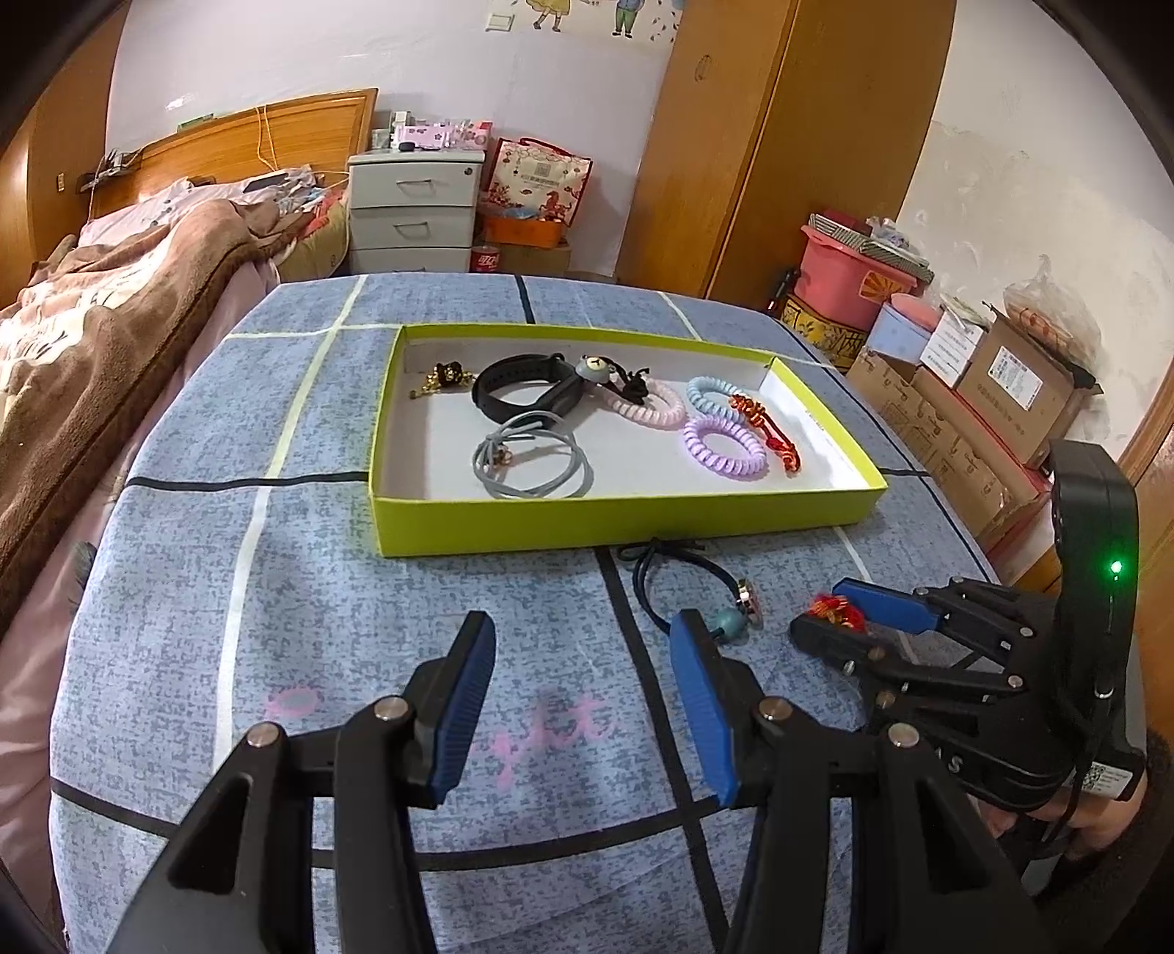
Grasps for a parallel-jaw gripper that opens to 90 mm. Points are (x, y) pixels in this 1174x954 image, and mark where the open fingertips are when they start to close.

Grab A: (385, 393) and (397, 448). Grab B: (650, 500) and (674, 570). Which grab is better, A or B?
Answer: B

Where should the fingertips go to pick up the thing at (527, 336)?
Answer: [[346, 415], [437, 423]]

